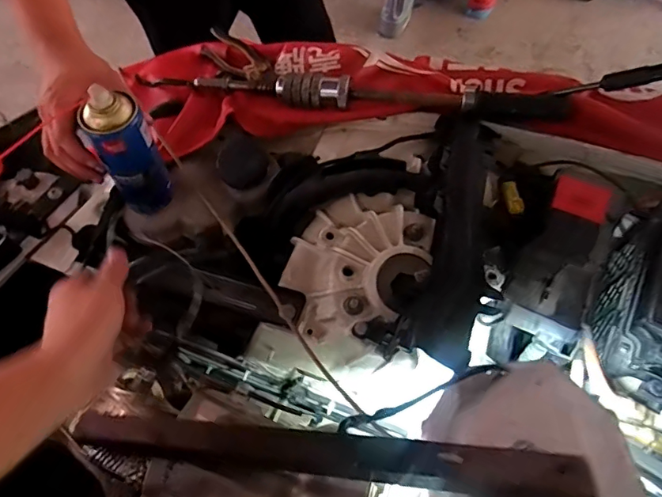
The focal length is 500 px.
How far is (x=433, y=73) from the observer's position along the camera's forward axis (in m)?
0.701

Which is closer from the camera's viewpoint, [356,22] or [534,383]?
[534,383]

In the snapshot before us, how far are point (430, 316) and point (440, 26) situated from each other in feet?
7.074

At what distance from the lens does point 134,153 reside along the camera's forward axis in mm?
565

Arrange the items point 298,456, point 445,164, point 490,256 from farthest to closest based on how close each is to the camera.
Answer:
point 490,256, point 445,164, point 298,456

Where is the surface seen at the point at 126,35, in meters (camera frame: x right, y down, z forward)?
(-1.010, -1.053, 2.413)

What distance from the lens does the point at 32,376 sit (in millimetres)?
324

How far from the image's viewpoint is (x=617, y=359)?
23.25 inches

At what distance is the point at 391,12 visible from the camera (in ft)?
6.900

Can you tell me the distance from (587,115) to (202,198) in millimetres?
502

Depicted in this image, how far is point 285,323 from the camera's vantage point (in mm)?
607

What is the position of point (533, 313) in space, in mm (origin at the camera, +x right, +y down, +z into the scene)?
(214, 69, 542)

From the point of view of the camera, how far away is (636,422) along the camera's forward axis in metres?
0.548

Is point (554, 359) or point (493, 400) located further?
point (554, 359)

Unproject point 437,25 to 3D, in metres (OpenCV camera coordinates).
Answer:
(0.483, -1.015, 2.305)

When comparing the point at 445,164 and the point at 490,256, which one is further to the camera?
the point at 490,256

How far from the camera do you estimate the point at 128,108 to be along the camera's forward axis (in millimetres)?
529

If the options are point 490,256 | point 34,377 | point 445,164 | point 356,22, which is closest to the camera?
point 34,377

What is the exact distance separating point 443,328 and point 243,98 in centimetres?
46.9

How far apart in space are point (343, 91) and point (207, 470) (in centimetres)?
49.1

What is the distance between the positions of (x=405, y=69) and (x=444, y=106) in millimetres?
92

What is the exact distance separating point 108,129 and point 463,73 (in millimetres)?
472

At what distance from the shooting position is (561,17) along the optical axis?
2.290 metres
